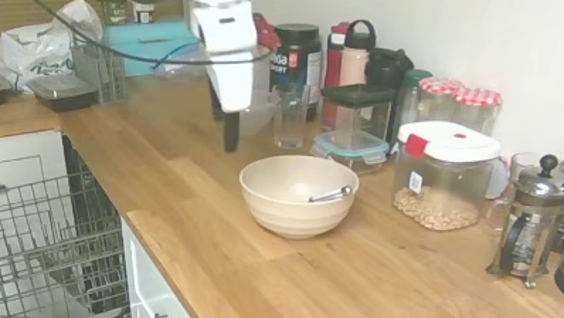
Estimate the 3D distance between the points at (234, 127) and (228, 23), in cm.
15.4
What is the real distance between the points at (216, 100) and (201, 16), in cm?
18.6
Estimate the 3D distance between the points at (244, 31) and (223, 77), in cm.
6.0
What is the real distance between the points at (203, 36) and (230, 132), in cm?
15.5
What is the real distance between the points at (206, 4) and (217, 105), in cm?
20.4
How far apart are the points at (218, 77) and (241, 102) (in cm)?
4.6
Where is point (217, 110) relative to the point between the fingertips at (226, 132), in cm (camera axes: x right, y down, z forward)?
-1.4, -3.9, 1.6
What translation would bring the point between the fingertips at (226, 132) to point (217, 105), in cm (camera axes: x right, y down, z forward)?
-1.4, -4.5, 1.1
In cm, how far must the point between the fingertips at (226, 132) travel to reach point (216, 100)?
5.4
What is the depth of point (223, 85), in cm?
68.7
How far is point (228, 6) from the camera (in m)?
0.676
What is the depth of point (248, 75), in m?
0.686
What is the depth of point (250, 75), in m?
0.686
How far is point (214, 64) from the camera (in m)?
0.676
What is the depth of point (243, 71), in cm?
68.2
